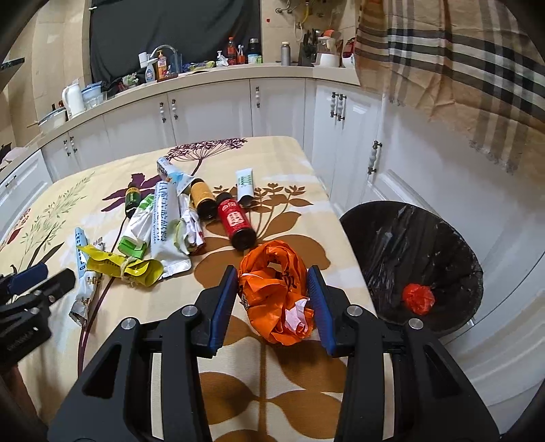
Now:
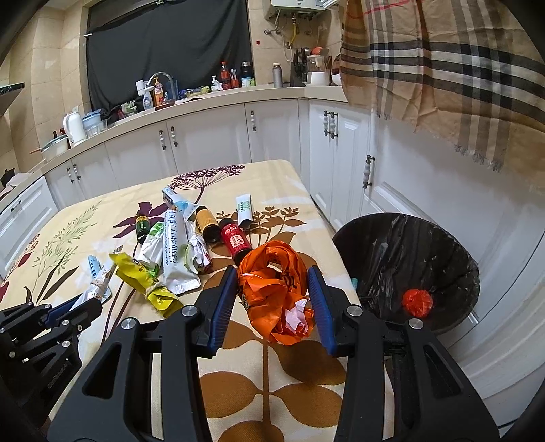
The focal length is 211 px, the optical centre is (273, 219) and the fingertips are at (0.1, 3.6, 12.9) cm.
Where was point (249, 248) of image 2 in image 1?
[249, 229]
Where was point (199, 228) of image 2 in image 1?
[193, 203]
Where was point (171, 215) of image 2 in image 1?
[162, 187]
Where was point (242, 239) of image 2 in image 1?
[241, 217]
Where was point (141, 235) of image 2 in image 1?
[129, 208]
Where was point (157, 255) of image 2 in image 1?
[146, 232]
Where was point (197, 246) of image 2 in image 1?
[190, 222]
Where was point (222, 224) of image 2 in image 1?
[219, 199]
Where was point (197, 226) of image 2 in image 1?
[191, 201]
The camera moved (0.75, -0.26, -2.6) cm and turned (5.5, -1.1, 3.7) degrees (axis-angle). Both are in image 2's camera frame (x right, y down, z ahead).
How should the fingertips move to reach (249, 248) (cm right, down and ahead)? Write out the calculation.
Same point in image 1: (249, 229)
Lens distortion: small
With the camera's turn undone = (249, 229) rotated by (-5.5, 1.1, -3.7) degrees = (254, 251)
Disparity in x = 254 - 249 = 5 px, too small to triangulate
Depth by eye ≈ 20.1 cm
Right of the camera = (x - centre x) · depth / focal length = (249 - 273) · 20.1 / 211 = -2.3 cm
Down from the camera = (y - centre y) · depth / focal length = (248 - 219) · 20.1 / 211 = 2.8 cm
Offset = (right, down, depth) - fingertips = (-2.3, 2.8, 20.1) - (0.1, 3.6, 12.9) = (-2.4, -0.8, 7.2) cm
If I closed now, would that point be between the fingertips? no
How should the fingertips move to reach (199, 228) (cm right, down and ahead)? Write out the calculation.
Same point in image 1: (193, 203)
Lens distortion: small
With the camera's turn undone = (193, 203) rotated by (-5.5, 1.1, -3.7) degrees = (198, 228)
Disparity in x = 198 - 199 = -1 px, too small to triangulate
Depth by eye ≈ 24.6 cm
Right of the camera ≈ -9.1 cm
Down from the camera ≈ 1.2 cm
Offset = (right, down, depth) - fingertips = (-9.1, 1.2, 24.6) - (0.1, 3.6, 12.9) = (-9.2, -2.4, 11.7) cm
If I closed now, would that point be between the fingertips? no
